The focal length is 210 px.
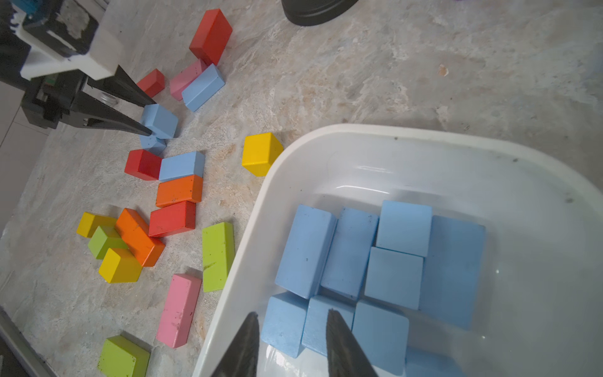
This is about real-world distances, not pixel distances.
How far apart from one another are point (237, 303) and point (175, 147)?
0.817 ft

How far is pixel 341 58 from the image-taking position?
23.1 centimetres

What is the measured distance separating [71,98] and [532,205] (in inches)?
15.47

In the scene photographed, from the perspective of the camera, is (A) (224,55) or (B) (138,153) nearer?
(B) (138,153)

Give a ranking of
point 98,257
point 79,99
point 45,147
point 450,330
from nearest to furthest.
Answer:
point 450,330 → point 79,99 → point 98,257 → point 45,147

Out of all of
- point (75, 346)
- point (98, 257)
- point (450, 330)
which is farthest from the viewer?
point (75, 346)

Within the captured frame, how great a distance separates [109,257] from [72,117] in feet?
0.504

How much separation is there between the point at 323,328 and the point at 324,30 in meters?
0.288

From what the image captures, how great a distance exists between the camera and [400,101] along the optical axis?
0.633 feet

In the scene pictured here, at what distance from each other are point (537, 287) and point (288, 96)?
24.8cm

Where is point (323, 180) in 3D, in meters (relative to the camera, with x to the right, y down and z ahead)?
(0.027, -0.016, 0.189)

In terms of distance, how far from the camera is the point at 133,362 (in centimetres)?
22.2

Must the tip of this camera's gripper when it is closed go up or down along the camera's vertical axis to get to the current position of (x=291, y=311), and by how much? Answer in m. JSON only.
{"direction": "down", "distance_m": 0.024}

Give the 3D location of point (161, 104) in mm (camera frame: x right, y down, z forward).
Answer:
(-215, -147, 348)

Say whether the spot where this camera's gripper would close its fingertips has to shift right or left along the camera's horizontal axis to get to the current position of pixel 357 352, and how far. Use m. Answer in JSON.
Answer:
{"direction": "right", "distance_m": 0.020}

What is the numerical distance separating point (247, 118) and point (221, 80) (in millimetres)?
74

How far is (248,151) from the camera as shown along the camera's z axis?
211 millimetres

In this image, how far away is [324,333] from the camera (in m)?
0.141

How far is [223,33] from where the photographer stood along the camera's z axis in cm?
31.1

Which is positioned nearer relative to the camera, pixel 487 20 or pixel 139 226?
pixel 487 20

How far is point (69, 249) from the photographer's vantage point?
0.353 meters

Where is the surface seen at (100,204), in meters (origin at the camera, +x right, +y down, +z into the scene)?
(-0.315, 0.006, 0.347)

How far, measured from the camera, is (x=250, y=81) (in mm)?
279

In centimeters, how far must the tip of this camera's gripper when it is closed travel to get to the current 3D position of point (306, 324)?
6.1

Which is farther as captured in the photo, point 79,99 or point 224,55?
point 224,55

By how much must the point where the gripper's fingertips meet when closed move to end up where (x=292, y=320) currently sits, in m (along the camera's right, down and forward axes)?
(0.000, 0.029, 0.056)

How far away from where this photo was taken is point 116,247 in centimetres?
27.5
